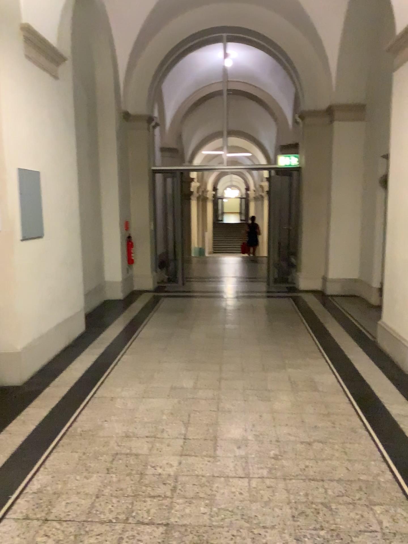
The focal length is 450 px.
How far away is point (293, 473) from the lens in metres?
2.54

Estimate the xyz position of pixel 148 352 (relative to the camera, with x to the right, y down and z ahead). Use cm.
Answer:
(-55, 88, 459)

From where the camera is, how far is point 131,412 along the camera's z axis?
10.8 feet

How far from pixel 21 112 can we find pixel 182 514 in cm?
330

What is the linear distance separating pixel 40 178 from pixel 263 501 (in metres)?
3.31

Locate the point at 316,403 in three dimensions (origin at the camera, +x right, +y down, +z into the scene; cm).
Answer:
(86, 104, 340)

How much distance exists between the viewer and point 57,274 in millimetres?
4664

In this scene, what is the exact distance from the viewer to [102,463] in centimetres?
265

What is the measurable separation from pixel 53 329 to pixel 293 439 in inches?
106

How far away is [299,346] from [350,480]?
7.63 feet

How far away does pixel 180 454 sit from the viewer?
2744mm

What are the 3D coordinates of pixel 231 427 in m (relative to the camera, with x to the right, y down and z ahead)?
(0.19, 1.10, 3.08)

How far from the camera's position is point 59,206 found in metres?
4.72

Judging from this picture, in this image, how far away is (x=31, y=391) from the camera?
3.68m

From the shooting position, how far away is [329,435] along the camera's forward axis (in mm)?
2941

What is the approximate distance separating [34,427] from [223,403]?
1357 millimetres

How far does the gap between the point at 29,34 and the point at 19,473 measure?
3.55 meters

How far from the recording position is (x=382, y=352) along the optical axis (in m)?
4.47
